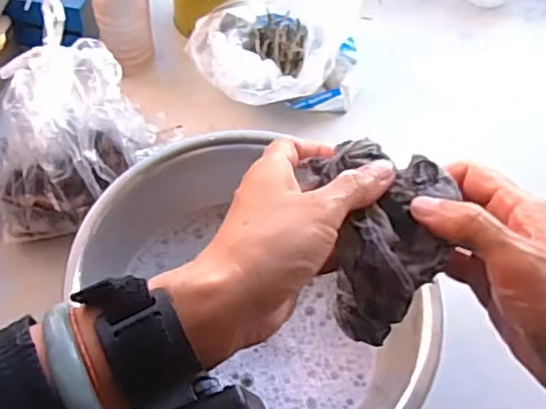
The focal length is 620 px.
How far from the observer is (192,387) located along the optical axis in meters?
0.278

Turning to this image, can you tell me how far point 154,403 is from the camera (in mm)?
275

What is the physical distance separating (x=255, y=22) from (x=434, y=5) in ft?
0.839

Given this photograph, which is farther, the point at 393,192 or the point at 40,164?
the point at 40,164

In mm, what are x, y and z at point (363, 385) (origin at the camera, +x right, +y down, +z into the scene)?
(71, 148, 556)

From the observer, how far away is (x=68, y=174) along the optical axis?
1.835ft

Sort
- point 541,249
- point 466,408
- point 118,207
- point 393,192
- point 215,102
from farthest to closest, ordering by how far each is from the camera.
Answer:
1. point 215,102
2. point 466,408
3. point 118,207
4. point 393,192
5. point 541,249

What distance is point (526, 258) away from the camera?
0.988 ft

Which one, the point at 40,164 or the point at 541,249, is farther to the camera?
the point at 40,164

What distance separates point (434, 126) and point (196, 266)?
1.740ft

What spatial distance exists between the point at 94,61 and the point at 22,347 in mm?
326

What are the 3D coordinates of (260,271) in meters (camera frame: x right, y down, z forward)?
(-0.007, 0.028, 0.280)

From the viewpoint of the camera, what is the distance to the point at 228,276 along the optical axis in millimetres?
276

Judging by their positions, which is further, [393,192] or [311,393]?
[311,393]

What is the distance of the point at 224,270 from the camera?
279 millimetres

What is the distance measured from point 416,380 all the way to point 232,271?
10.24 inches

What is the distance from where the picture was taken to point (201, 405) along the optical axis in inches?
10.89

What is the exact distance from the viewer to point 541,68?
0.784 meters

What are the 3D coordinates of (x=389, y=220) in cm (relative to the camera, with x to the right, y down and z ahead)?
(5.8, 0.7, 33.6)

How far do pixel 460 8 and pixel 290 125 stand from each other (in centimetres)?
30.4

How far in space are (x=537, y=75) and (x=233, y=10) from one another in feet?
1.208

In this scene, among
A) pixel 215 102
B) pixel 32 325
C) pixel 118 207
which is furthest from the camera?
pixel 215 102

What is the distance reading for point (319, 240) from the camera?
29.8 centimetres
